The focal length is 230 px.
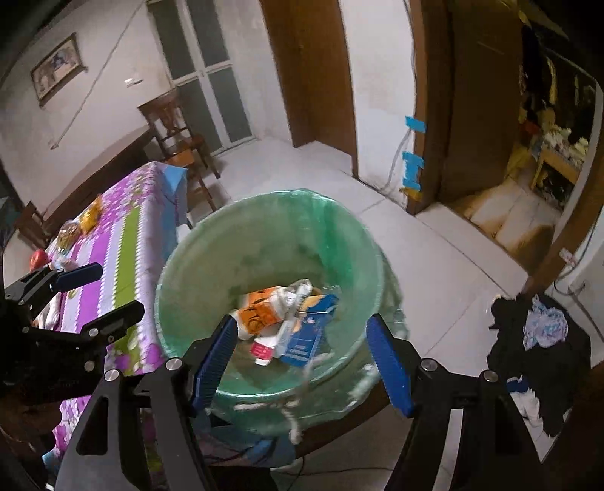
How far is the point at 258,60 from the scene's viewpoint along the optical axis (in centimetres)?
163.9

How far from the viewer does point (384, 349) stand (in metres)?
0.088

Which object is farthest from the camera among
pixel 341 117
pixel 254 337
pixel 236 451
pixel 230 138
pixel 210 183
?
pixel 230 138

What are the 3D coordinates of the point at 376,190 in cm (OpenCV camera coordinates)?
(50.8, -45.1, 145.5)

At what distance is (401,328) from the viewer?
0.183 m

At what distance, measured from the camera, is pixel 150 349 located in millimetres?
169

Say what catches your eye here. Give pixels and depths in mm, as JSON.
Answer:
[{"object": "orange-and-white packet", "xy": [261, 308], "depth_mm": 313}, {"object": "green bag", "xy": [211, 264], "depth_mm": 315}, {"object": "red-and-white wrapper", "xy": [262, 349], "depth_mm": 307}, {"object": "wooden chair", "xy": [177, 136], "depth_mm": 1895}, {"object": "blue carton", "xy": [306, 340], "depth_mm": 285}]

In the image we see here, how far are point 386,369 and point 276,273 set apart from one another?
1.024ft

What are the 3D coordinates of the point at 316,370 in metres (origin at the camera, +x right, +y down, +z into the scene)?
(0.011, 0.082, 0.155)

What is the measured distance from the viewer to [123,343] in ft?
0.577

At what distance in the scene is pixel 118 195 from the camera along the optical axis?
17.64 inches

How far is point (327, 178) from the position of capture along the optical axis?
1.642 metres

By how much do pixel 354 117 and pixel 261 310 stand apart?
4.438 ft

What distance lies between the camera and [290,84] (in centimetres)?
162.0

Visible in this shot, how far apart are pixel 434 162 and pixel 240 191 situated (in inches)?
55.01

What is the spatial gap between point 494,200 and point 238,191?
6.589ft

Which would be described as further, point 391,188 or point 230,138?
point 230,138

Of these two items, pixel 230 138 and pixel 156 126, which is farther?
pixel 230 138
